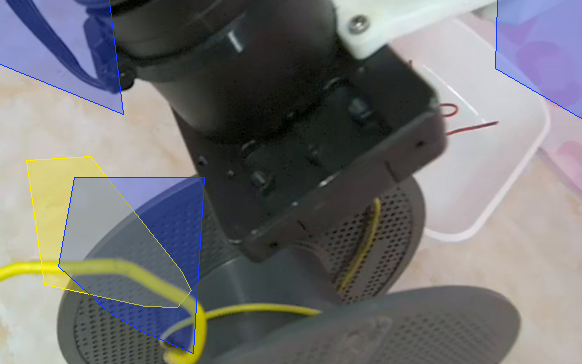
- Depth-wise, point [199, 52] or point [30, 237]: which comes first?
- Point [199, 52]
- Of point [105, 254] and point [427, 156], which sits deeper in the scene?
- Point [105, 254]
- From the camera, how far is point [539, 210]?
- 54.9 centimeters
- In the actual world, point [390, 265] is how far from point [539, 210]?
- 31.8 centimeters
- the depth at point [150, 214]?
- 18.1 centimeters
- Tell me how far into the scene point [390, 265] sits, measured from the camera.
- 29.6 centimeters
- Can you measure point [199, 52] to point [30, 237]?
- 28.6 centimeters
